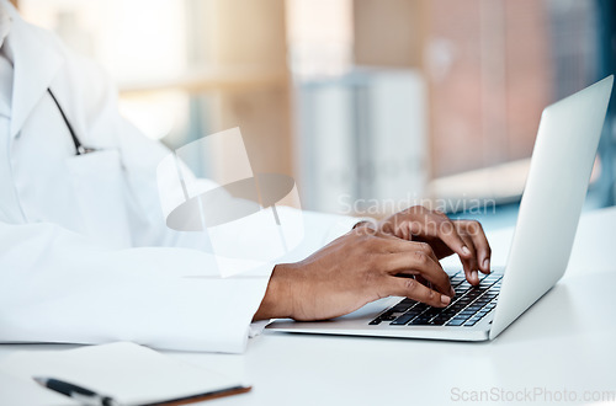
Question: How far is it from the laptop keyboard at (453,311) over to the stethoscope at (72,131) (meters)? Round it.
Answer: About 0.62 meters

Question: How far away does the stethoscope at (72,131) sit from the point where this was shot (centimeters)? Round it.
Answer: About 153 centimeters

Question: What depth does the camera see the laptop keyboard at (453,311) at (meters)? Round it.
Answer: About 1.14 meters

